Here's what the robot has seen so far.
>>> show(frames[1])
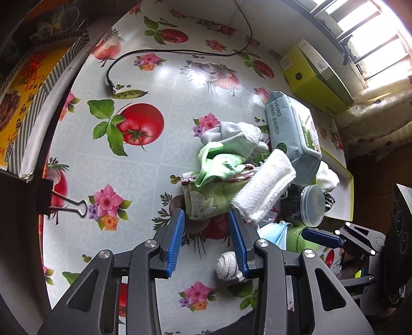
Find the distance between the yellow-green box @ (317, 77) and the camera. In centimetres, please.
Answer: I'd estimate 27.6 cm.
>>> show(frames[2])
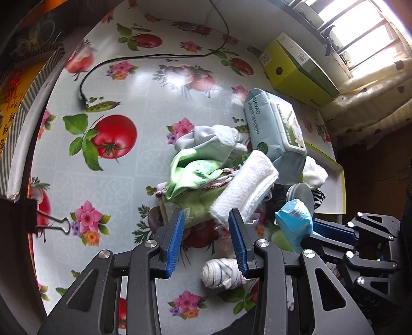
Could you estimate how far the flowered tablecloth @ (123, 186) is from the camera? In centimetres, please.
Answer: 18.1 cm from the camera.
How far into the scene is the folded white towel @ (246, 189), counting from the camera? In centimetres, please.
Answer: It's roughly 17.6 cm from the lens.
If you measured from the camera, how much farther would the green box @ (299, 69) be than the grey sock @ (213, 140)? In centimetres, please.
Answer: Something like 9.6 cm.
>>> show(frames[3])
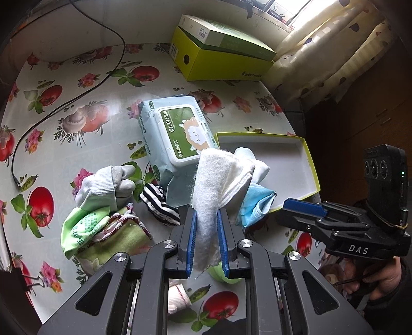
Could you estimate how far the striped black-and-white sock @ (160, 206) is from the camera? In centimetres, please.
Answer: I'd say 18.1 cm.
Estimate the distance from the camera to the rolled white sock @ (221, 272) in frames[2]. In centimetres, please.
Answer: Approximately 16.4 cm.
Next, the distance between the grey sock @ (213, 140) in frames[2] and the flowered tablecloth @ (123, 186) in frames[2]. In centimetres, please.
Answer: Somewhere around 12.5 cm.
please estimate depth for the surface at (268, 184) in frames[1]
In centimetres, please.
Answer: That's 18.1 cm.
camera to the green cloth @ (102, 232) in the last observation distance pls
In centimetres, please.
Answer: Roughly 15.5 cm from the viewpoint.
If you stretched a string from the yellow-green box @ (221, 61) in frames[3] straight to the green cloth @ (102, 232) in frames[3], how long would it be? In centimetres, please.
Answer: Around 40.4 cm, point to point.
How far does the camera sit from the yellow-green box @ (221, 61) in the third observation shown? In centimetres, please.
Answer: Its depth is about 30.8 cm.
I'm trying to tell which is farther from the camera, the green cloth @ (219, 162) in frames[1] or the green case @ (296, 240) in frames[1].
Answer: That would be the green case.
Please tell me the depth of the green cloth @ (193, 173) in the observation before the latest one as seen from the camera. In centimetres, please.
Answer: Close to 15.3 cm.
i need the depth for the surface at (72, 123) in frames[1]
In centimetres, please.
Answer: I'd estimate 16.2 cm.
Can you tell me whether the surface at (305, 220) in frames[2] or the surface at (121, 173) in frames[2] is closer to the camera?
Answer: The surface at (305, 220) in frames[2] is closest.
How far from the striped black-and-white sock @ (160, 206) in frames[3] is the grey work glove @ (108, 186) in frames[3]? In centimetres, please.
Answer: approx 7.2 cm
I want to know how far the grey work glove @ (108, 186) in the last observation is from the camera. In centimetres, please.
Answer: Estimated at 17.1 cm.
